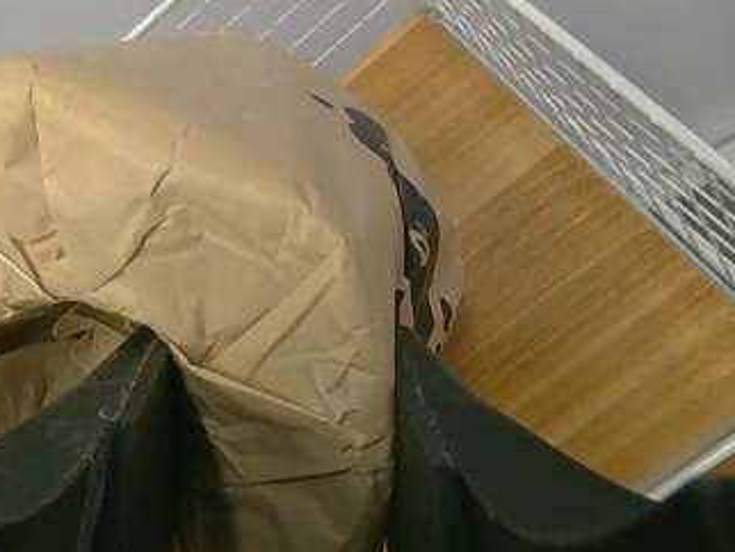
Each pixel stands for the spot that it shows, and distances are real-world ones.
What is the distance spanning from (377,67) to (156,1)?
226 mm

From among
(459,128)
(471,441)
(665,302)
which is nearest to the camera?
(471,441)

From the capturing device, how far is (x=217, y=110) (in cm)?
12.5

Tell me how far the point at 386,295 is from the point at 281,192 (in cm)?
2.2

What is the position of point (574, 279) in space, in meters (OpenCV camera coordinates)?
(0.055, 0.001, 0.247)

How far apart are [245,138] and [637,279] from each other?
14.8cm

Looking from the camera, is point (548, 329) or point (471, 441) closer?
point (471, 441)

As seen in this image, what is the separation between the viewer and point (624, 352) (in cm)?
23.2

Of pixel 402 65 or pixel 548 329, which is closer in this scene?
pixel 548 329

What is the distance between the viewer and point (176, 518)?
0.118 metres

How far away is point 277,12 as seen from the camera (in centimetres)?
52.4

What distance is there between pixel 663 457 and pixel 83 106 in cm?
16.0

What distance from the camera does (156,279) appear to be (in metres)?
0.117

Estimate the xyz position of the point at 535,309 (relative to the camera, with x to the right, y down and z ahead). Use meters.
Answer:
(0.045, 0.009, 0.249)

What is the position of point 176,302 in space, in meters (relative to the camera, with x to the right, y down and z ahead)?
(-0.025, 0.003, 0.117)

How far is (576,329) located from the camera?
240mm

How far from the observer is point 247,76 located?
0.466 feet

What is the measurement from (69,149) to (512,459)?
0.228ft

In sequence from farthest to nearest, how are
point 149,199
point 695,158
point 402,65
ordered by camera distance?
point 402,65
point 695,158
point 149,199

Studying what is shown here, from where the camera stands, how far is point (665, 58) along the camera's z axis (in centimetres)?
63.4

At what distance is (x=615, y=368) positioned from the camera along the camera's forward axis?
0.231 meters

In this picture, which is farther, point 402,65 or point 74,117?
point 402,65
